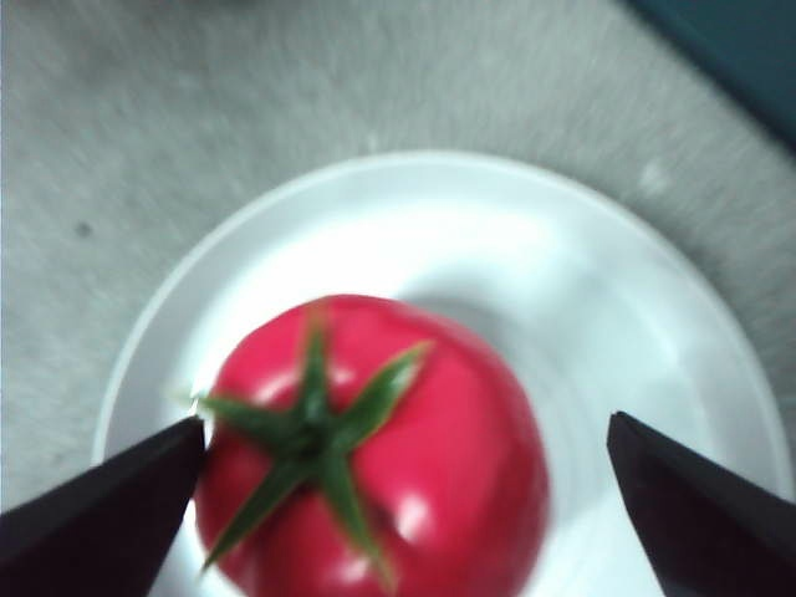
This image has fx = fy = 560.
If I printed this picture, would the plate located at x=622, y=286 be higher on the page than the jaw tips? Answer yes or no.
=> Yes.
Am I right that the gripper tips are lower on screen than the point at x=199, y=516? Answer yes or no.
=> No.
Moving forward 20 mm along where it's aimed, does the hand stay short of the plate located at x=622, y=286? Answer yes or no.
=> Yes.
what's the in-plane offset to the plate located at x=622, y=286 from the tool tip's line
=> Right 61 mm, then up 16 mm.
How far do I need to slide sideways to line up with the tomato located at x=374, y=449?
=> Left 7 mm.
